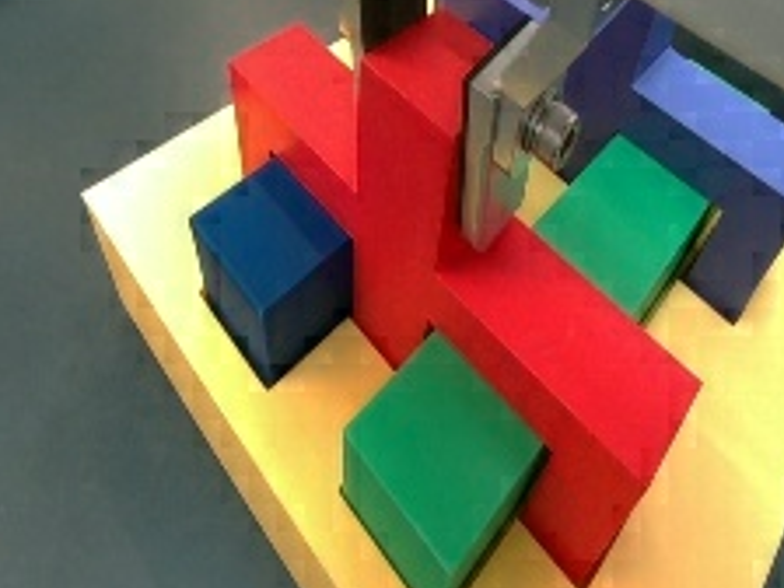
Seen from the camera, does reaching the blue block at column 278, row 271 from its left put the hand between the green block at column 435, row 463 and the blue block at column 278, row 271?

no

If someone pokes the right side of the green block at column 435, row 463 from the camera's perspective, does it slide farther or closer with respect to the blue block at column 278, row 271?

closer

